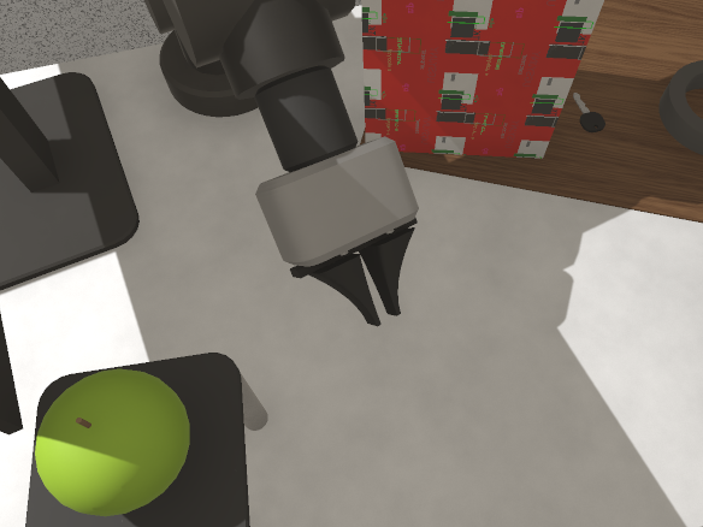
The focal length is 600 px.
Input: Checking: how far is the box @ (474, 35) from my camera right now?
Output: 17.5 inches
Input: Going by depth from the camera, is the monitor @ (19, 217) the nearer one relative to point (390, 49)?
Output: no
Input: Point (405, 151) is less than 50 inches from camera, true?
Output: yes
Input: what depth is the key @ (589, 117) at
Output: 22.9 inches
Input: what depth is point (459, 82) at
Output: 19.2 inches
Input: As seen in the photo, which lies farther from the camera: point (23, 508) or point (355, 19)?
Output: point (355, 19)
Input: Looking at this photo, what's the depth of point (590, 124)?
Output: 22.8 inches
